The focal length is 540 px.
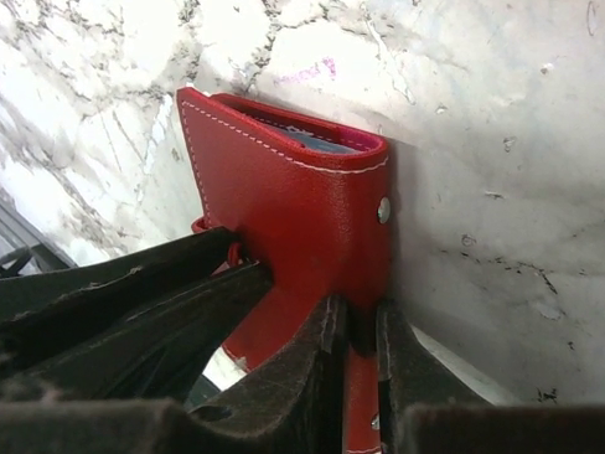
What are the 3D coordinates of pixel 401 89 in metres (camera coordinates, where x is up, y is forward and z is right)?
(0.030, 0.117, 0.022)

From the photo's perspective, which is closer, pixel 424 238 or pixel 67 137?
pixel 424 238

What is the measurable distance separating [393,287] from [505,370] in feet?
0.12

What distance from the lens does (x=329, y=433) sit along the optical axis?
8.6 centimetres

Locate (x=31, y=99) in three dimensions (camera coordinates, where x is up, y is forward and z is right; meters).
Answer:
(0.074, 0.341, -0.156)

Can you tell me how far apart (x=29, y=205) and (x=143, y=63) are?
324 mm

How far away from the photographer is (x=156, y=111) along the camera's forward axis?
0.22 m

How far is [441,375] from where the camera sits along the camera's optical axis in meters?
0.09

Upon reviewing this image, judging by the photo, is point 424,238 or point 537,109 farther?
point 424,238

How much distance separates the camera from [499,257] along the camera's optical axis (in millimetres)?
114

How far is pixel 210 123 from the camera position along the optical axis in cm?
15.4

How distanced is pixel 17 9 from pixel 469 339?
0.906 feet

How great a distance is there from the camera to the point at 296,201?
0.14m

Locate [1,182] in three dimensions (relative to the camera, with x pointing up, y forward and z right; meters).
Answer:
(0.039, 0.533, -0.269)

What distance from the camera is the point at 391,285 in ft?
0.49

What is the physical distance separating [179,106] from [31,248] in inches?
16.06

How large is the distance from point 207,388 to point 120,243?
0.10 meters

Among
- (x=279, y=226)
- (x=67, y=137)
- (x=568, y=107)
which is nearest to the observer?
(x=568, y=107)

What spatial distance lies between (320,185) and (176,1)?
87mm

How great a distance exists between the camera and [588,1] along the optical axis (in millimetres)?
80

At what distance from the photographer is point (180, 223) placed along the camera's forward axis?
9.71 inches

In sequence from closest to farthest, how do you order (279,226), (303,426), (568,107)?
(303,426) → (568,107) → (279,226)

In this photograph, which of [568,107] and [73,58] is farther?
[73,58]
